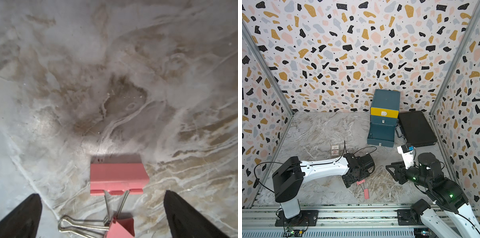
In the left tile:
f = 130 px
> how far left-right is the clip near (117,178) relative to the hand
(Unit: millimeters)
13 mm to the right
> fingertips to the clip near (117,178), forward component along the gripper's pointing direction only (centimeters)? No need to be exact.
2 cm
